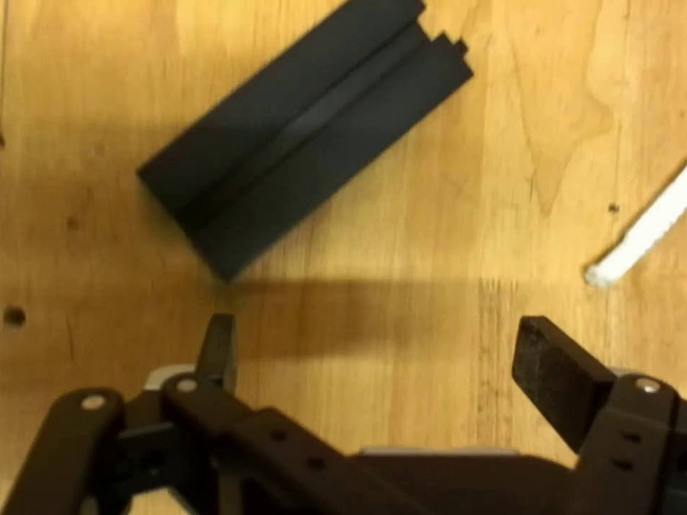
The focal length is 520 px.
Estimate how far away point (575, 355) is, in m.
0.131
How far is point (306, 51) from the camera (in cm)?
24.2
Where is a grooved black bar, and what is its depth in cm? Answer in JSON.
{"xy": [262, 106], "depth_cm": 24.1}
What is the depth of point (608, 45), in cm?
27.3
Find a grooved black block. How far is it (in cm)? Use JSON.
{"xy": [316, 115], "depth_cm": 24.3}
